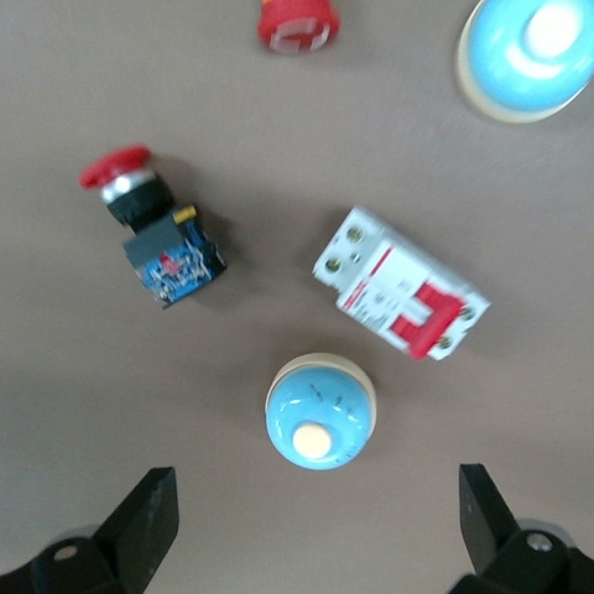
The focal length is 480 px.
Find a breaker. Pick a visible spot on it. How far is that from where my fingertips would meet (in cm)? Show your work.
Where the fingertips would meet: pixel (317, 473), depth: about 16.4 cm
Breaker: pixel (405, 296), depth: about 20.0 cm
Forward = object depth - fingertip depth = 20.0 - 16.4 = 3.6 cm
Right of the fingertips: about 3.4 cm
Down from the fingertips: about -6.1 cm
Total distance = sqrt(forward^2 + right^2 + down^2) = sqrt(3.6^2 + 3.4^2 + (-6.1)^2) = 7.9 cm
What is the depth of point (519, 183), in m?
0.248
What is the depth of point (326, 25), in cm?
21.4
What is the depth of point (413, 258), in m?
0.197
